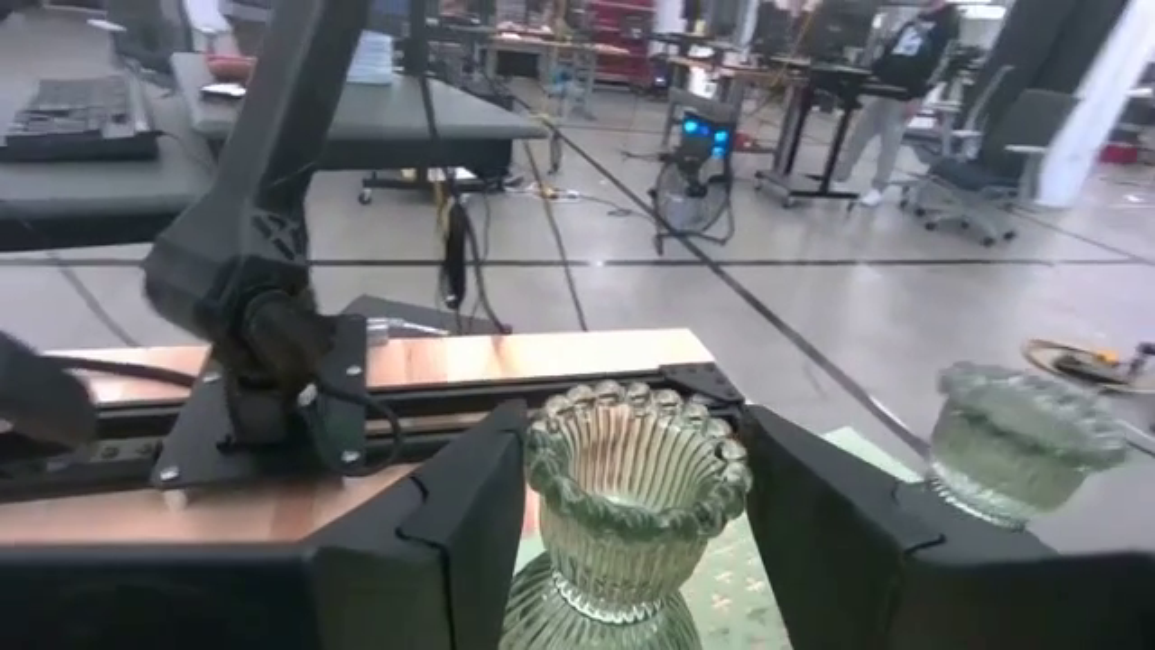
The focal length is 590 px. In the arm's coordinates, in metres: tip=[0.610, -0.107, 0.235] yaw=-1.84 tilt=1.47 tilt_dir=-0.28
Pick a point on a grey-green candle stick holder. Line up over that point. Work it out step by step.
Grey-green candle stick holder: pixel (630, 488)
Spot straight below the gripper: (628, 468)
Error right in the image ≈ 0.002 m
Error up in the image ≈ 0.001 m
Image right, in the arm's axes = (cos(yaw), sin(yaw)) = (cos(-1.84), sin(-1.84)) = (-0.266, -0.964)
Image up, in the arm's axes = (-sin(yaw), cos(yaw)) = (0.964, -0.266)
Move = error right × image right + error up × image up = 0.002 × (-0.266, -0.964) + 0.001 × (0.964, -0.266) = (0.000, -0.002) m
Target = tip + move = (0.610, -0.107) + (0.000, -0.002) = (0.610, -0.109) m
Distance to move = √(0.000² + (-0.002)²) = 0.002 m
Already lined up (within 0.02 m)? 0.002 < 0.02, so yes
